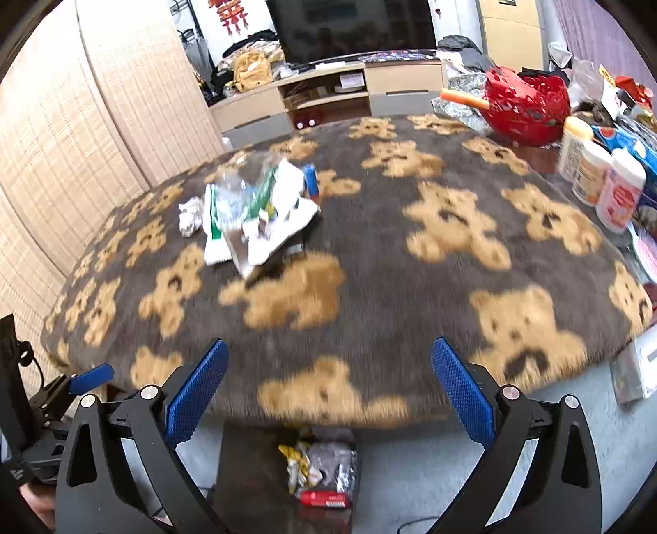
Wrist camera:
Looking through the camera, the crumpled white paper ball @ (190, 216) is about 12.5 inches away.
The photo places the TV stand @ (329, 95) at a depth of 52.2 inches.
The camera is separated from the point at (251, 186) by 9.8 inches.
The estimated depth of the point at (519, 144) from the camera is 12.5 inches.
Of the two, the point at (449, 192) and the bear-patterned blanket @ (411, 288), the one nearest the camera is the bear-patterned blanket @ (411, 288).
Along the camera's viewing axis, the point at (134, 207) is 21.0 inches out.
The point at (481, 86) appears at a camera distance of 40.7 inches.
